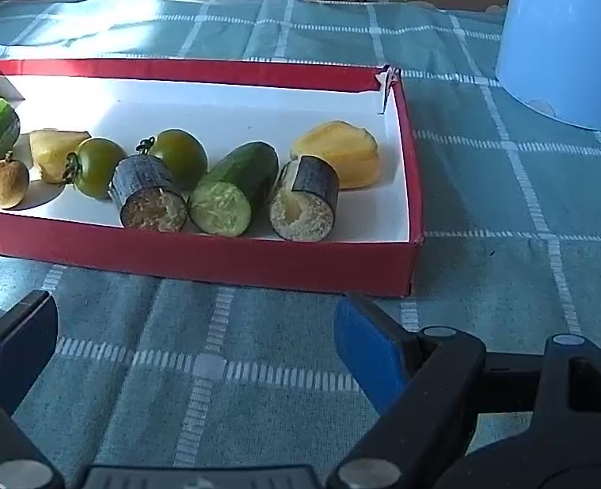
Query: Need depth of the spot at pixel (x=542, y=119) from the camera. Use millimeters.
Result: 440 millimeters
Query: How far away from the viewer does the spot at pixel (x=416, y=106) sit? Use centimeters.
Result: 43.7 centimeters
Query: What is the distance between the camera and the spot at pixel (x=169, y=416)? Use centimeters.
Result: 23.1 centimeters
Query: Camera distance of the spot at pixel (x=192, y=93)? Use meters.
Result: 0.413 meters
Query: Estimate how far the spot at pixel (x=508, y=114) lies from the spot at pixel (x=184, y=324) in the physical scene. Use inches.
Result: 12.3 inches
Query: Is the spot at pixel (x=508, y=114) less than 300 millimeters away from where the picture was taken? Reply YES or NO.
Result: NO
